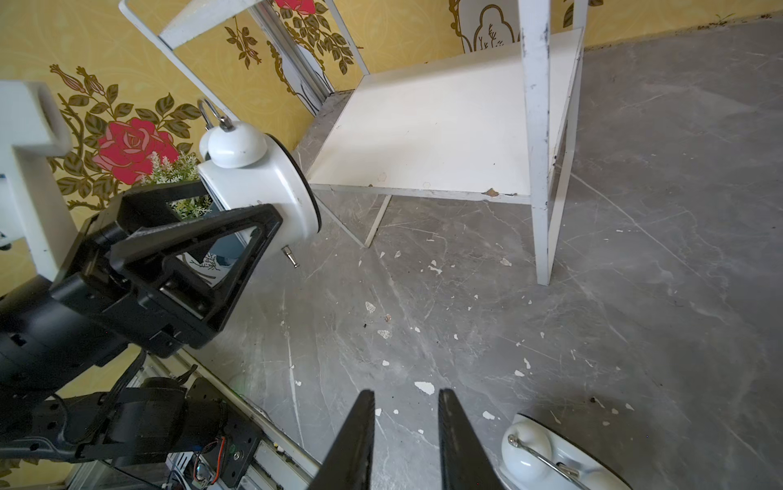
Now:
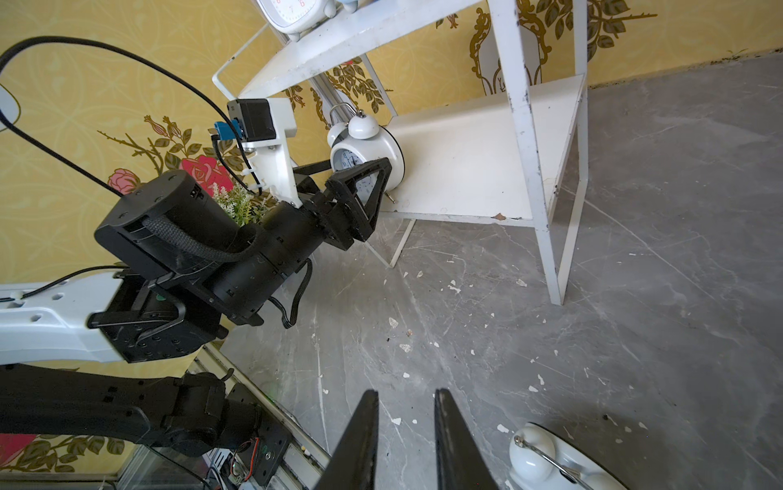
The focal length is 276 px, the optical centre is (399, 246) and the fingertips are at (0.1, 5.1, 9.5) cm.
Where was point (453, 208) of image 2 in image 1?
[437, 182]
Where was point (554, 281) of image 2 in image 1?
[544, 260]
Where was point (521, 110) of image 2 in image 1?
[536, 54]
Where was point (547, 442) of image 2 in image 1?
[542, 439]
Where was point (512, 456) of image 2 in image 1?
[504, 451]
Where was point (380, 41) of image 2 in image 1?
out of view
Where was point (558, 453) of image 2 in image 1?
[554, 450]
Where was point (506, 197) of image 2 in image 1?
[499, 170]
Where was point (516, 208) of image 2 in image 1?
[510, 183]
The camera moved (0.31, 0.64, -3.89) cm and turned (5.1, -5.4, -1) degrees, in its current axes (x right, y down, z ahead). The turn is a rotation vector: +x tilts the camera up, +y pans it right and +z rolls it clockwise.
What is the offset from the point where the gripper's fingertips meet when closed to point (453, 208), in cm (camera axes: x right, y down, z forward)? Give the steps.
In image 1: (437, 182)
Lens distortion: small
Without the rotation = (437, 182) rotated by (-5.1, 5.4, 1) degrees = (464, 207)
Disparity in x = 464 − 453 = 11 px
Pixels from centre = 464 − 399 = 65 px
Depth = (focal length × move right − pixels from centre × move ahead) ÷ disparity = (276 × 0.31 − 65 × (-3.89)) ÷ 11 = (85.56 − (-252.85)) ÷ 11 = 338.41 ÷ 11 = 30.8 cm
Right of the camera ≈ 6.0 cm
Down from the camera ≈ -4.0 cm
From the fingertips = (right, down, depth) − fingertips = (6.0, -4.0, 30.8) − (0.1, 5.1, 9.5) = (5.9, -9.1, 21.3) cm
Would closing now pinch that exact spot? no
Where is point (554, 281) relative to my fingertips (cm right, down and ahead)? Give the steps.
In image 1: (544, 260)
Lens distortion: small
Without the rotation = (544, 260) rotated by (-5.1, 5.4, 1) degrees = (580, 289)
Disparity in x = 580 − 554 = 26 px
Pixels from centre = 580 − 399 = 181 px
Depth = (focal length × move right − pixels from centre × move ahead) ÷ disparity = (276 × 0.31 − 181 × (-3.89)) ÷ 26 = (85.56 − (-704.09)) ÷ 26 = 789.65 ÷ 26 = 30.4 cm
Right of the camera ≈ 17.1 cm
Down from the camera ≈ 3.6 cm
From the fingertips = (right, down, depth) − fingertips = (17.1, 3.6, 30.4) − (0.1, 5.1, 9.5) = (17.0, -1.5, 20.9) cm
Would closing now pinch that exact spot? no
